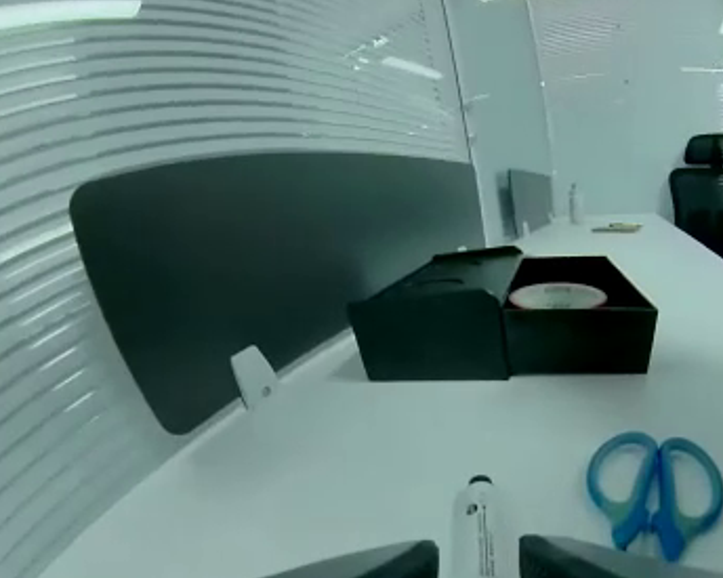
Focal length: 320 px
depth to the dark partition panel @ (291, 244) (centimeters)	39.6
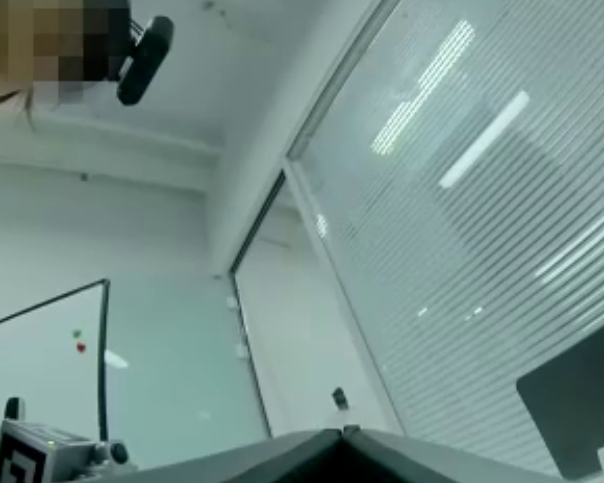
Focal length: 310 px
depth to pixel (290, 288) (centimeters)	210.6
